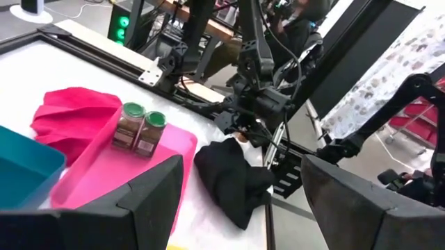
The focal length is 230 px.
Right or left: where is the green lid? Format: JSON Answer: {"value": "left"}
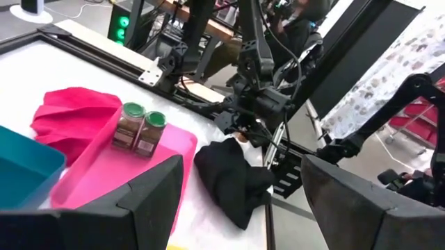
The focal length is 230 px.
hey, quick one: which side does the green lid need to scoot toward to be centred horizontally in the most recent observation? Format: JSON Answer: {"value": "right"}
